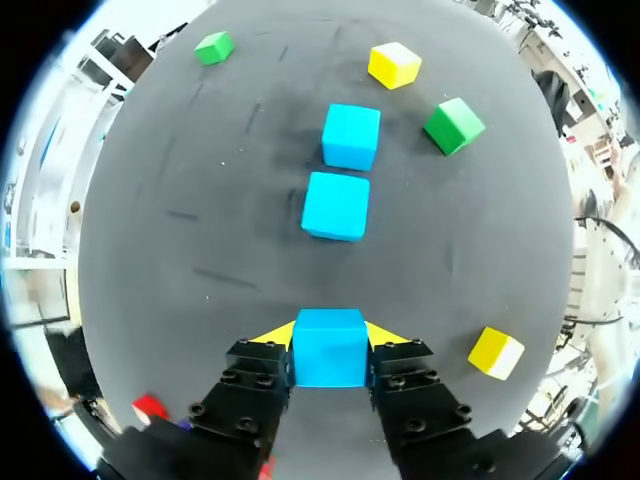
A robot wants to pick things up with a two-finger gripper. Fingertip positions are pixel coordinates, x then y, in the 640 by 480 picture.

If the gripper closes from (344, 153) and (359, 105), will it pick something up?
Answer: No

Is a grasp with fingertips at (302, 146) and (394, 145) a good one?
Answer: Yes

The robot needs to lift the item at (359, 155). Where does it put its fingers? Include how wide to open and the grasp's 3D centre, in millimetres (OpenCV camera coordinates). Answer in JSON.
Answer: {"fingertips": [[310, 140], [389, 151]], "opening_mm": 53, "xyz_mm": [13, -65, 126]}

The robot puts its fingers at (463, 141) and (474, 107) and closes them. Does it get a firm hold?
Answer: No

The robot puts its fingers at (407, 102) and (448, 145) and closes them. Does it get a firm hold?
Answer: No

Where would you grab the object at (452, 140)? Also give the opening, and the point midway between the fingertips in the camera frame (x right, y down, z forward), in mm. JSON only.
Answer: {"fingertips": [[424, 138], [476, 138]], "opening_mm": 53, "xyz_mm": [93, -81, 125]}

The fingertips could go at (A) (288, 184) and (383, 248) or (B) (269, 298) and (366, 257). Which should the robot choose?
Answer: A

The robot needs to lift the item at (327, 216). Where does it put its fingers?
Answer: [[292, 206], [380, 220]]

